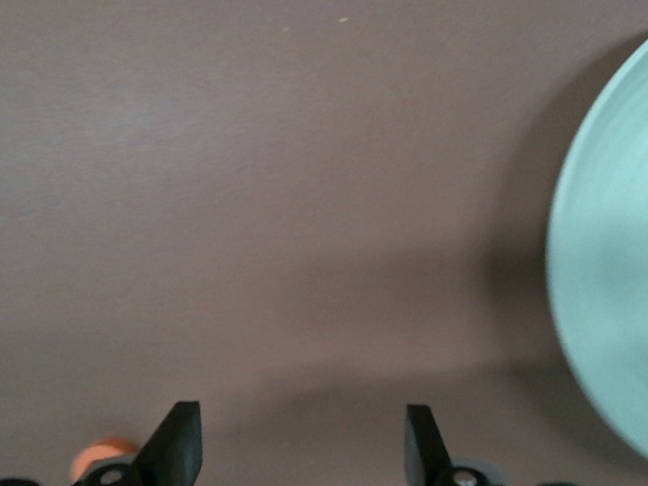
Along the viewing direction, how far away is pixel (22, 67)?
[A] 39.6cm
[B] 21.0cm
[B] 21.0cm
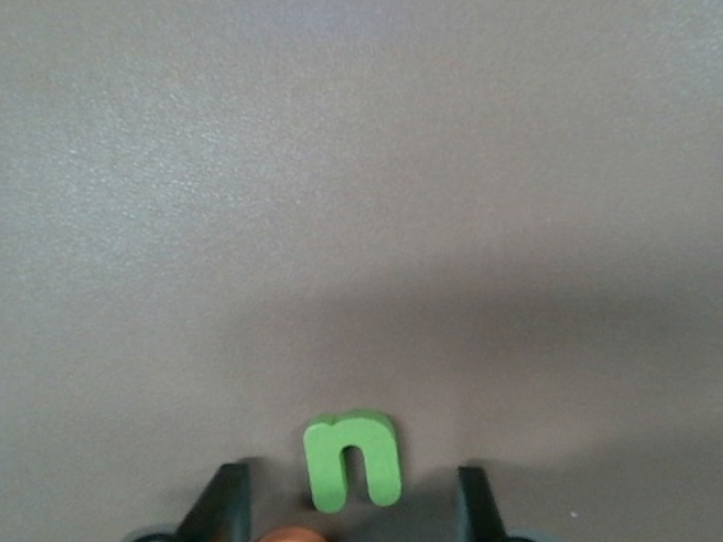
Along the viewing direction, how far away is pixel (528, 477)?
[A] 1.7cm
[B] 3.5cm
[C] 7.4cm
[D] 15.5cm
[D] 15.5cm
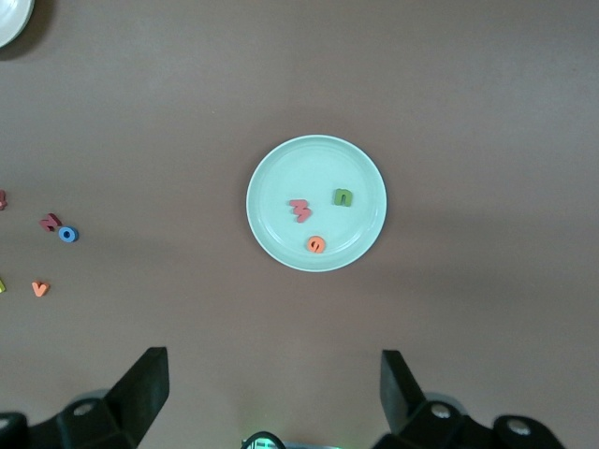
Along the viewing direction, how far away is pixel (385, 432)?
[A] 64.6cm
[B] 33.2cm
[A] 64.6cm
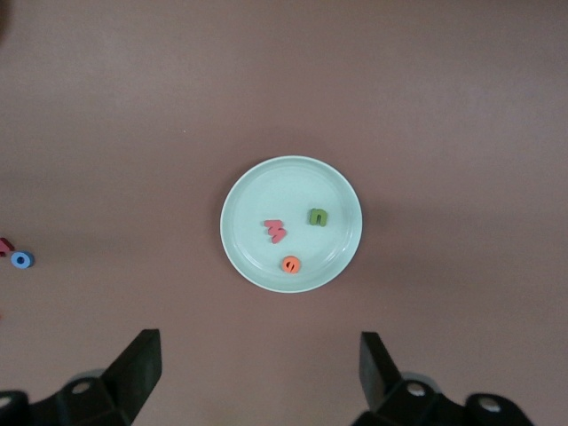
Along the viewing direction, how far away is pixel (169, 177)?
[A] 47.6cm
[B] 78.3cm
[A] 47.6cm
